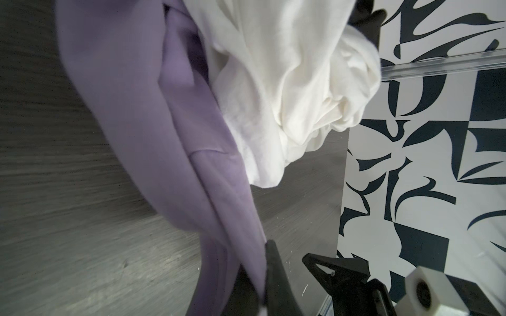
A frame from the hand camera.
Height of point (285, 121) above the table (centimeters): 9.1
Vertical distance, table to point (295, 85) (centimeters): 9.9
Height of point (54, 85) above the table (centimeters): 0.0
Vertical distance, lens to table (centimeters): 15.6
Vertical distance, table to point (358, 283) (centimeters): 13.1
